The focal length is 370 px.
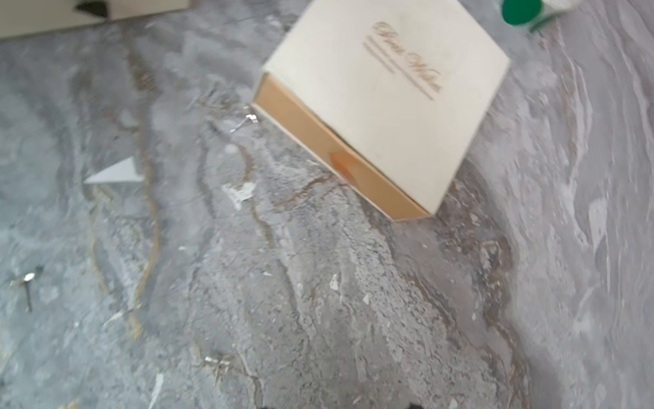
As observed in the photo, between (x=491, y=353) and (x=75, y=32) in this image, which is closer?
(x=75, y=32)

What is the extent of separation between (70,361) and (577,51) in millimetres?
349

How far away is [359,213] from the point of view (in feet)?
0.624

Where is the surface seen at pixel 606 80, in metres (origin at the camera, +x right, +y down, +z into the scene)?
(0.215, -0.089, 0.274)

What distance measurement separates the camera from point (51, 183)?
0.484 ft

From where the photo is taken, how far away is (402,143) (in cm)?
16.2

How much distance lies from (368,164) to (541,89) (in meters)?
0.170

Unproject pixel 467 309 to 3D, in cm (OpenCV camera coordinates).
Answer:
(8.2, 5.7, 20.6)

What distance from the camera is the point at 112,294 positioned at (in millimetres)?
149

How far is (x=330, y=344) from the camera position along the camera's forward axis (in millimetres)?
177

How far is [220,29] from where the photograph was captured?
17.8cm

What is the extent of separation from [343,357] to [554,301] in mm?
151

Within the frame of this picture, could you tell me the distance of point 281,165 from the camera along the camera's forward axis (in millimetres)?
179

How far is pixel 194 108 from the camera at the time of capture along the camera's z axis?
0.555 ft

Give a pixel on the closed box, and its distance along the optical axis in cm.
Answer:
(385, 65), 16.5 cm

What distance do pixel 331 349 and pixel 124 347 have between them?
0.291 ft

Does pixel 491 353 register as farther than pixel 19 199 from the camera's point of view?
Yes

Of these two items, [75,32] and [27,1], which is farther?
[75,32]
